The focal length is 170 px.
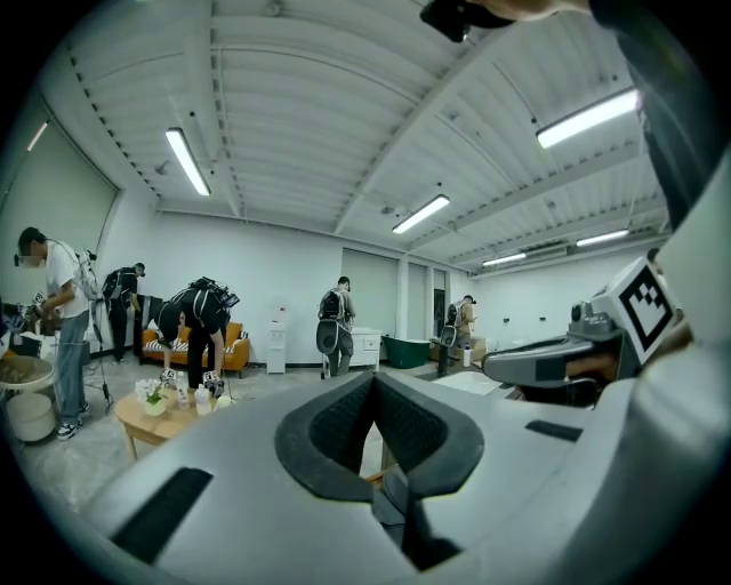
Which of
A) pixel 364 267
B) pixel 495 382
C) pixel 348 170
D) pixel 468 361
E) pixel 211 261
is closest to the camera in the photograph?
pixel 495 382

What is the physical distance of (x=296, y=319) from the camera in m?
2.981

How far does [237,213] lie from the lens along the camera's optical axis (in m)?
2.410

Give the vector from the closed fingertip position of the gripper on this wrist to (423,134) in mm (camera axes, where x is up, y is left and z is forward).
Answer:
(1633, -526, 1232)

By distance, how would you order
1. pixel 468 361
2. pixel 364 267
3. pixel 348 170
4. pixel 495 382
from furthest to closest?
pixel 364 267 → pixel 348 170 → pixel 468 361 → pixel 495 382

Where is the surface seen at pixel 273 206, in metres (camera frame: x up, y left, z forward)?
(1.512, 1.714, 2.663)

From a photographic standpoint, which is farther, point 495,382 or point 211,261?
point 211,261

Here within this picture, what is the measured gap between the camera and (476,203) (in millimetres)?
2309

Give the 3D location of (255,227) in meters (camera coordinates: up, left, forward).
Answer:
(1.196, 2.168, 2.814)

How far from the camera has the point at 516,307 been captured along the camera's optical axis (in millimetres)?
4008

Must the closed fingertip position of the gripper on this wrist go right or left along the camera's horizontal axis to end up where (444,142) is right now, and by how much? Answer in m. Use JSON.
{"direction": "right", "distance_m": 0.774}

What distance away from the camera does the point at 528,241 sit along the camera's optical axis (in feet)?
9.500

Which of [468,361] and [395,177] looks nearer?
[468,361]

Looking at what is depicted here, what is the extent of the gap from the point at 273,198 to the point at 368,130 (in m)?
1.922

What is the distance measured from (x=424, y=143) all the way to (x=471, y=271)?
177.83 inches

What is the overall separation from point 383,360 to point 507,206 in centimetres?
363.7

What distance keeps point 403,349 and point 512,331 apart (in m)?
3.519

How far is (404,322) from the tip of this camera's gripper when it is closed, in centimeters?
402.0

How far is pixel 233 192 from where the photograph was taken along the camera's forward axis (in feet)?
6.604

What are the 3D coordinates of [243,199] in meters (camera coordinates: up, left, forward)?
(1.576, 2.162, 2.373)

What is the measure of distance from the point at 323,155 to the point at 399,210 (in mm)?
1352

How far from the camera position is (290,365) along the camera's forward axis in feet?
9.212

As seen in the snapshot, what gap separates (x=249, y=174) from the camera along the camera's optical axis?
1.851m

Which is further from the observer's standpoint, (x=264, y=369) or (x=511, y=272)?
(x=511, y=272)

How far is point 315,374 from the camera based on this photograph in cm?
265.4

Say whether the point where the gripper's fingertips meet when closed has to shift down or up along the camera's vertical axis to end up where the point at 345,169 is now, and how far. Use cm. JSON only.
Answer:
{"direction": "up", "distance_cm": 160.1}

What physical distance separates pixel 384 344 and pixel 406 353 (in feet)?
1.738
